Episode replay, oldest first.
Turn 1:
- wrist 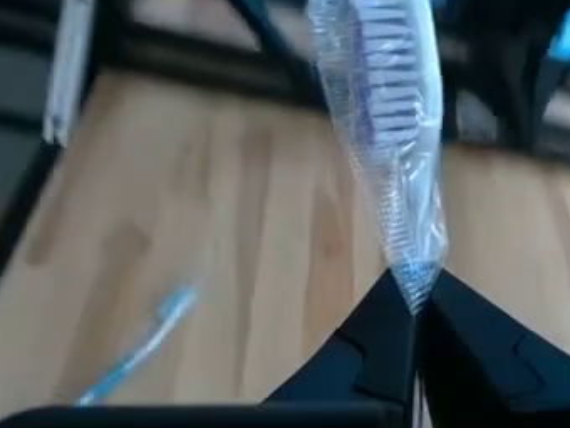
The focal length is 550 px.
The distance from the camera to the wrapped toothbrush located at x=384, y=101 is 97 mm.
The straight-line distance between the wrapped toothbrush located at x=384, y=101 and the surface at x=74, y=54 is 491 mm.
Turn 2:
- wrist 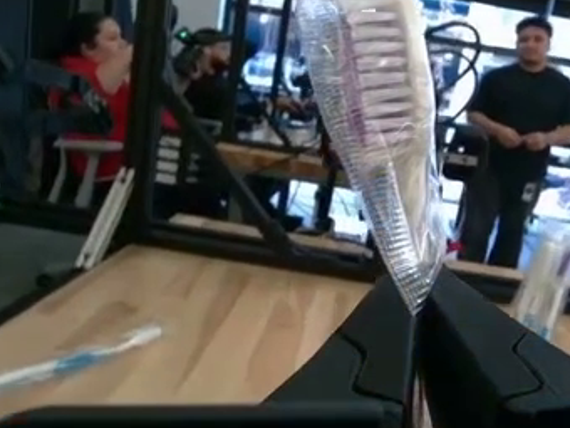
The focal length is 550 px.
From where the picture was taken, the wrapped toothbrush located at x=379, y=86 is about 97 mm away.
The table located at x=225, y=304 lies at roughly 650 mm from the camera.
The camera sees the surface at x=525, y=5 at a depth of 4072 mm.
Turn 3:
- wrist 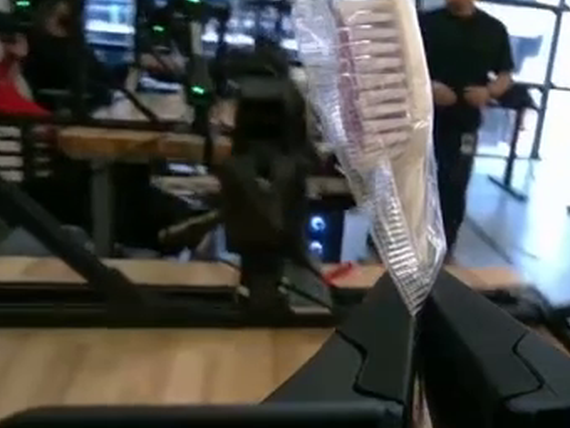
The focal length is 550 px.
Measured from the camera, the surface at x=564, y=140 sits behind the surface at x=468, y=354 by 4477 mm.
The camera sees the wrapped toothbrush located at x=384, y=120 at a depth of 96 mm.
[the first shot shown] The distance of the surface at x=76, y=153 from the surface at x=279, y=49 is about 212 mm.
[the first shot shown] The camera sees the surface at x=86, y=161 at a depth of 516 mm.
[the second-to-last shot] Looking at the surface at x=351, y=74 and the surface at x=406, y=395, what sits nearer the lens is the surface at x=406, y=395.
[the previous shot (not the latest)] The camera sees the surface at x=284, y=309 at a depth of 652 mm.
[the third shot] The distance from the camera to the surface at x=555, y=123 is 4506 mm.
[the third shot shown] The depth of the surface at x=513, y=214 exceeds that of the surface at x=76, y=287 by 3033 mm.
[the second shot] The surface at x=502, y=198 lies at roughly 2626 mm from the camera.
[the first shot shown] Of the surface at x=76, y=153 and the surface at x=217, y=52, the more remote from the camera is the surface at x=217, y=52.
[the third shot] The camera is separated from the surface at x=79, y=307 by 641 mm.
